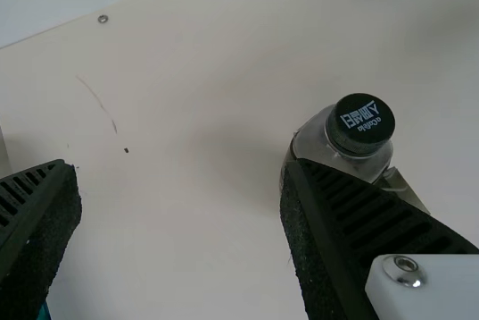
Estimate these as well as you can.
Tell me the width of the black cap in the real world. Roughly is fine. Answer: approximately 42 mm
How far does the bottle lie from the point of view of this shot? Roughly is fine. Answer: approximately 218 mm
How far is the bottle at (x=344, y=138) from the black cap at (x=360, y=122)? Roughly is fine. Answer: approximately 15 mm
